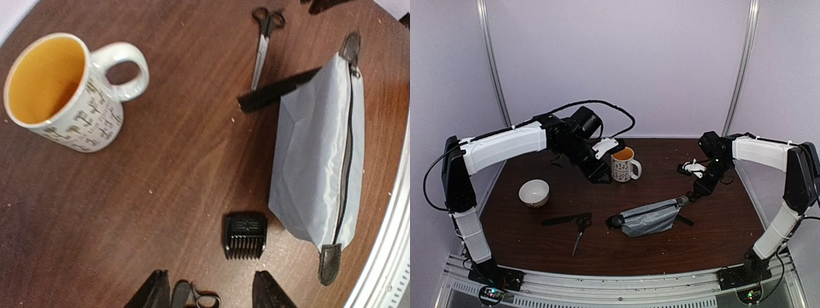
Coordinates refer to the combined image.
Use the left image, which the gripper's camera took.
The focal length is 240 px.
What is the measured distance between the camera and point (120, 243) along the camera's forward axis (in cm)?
25.2

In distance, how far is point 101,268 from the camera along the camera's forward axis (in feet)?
0.802

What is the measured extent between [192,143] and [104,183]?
0.117m

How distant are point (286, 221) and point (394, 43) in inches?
17.68

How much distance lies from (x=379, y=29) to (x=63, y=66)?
1.804 feet

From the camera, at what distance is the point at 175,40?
11.92 inches

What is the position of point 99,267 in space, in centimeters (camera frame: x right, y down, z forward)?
(-12.9, 13.7, 24.4)

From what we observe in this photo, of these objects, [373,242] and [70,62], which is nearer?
[70,62]

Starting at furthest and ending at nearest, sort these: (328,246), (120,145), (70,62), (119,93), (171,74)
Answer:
1. (171,74)
2. (120,145)
3. (119,93)
4. (70,62)
5. (328,246)

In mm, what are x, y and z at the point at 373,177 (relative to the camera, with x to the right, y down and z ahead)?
(252, 33, 291)

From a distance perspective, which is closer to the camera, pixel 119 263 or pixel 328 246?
pixel 328 246

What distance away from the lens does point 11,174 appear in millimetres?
253

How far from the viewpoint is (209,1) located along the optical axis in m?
0.321

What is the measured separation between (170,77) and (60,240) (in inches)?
9.89

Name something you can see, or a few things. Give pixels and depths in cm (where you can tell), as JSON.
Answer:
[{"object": "small black toothed block", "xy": [246, 235], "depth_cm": 25.6}, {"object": "patterned mug", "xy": [69, 93]}]

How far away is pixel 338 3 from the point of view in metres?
0.221

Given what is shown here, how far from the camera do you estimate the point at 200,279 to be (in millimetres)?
252

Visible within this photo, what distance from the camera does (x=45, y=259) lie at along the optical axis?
239mm
